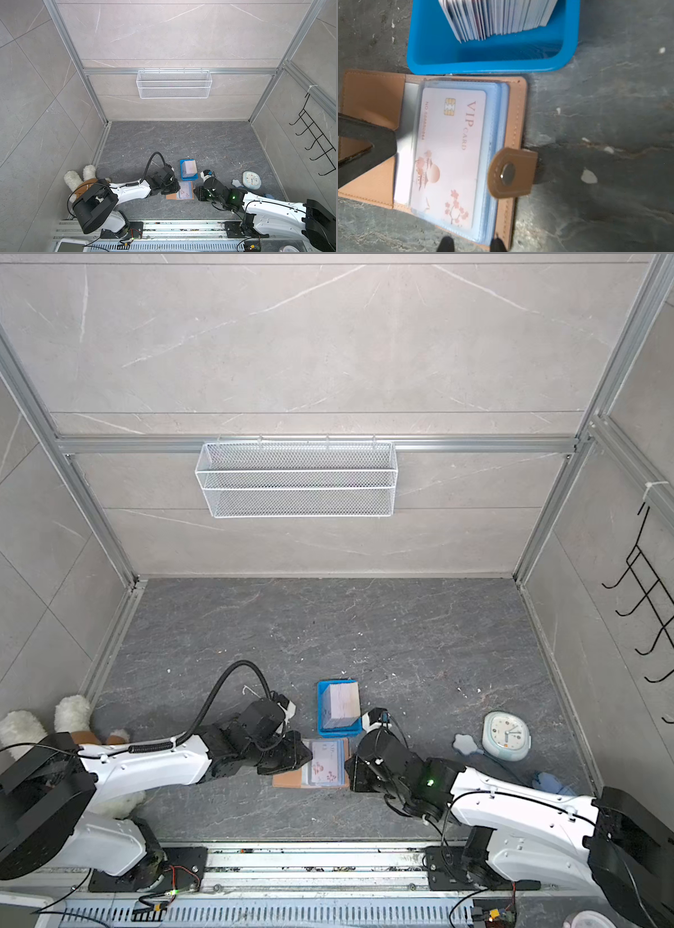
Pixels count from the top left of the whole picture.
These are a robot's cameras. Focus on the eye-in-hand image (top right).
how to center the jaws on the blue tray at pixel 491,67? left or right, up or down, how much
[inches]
0.3 right, then 2.3 up
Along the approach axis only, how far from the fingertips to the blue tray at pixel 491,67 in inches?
2.0
